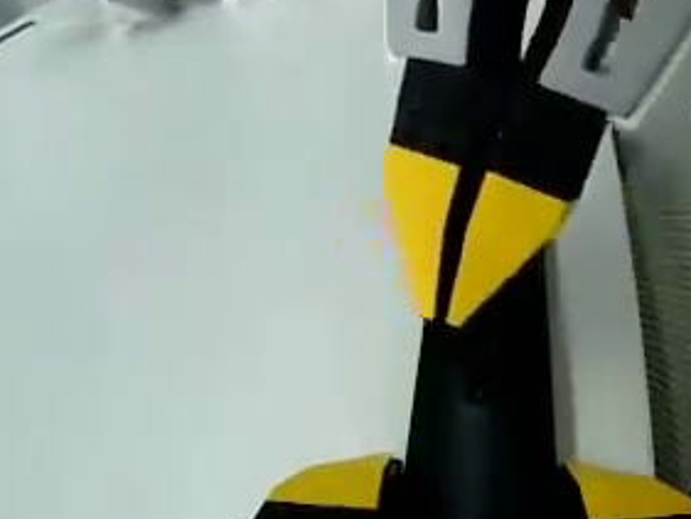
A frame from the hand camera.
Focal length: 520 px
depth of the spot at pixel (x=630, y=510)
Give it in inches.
~3.0 inches
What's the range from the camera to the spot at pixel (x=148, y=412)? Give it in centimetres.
~16.3 centimetres
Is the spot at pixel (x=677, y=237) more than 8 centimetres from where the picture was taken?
Yes
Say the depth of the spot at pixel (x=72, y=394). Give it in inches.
~6.8 inches
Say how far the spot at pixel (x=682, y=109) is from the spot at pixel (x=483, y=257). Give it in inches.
~5.6 inches
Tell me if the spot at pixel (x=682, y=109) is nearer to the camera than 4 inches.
No
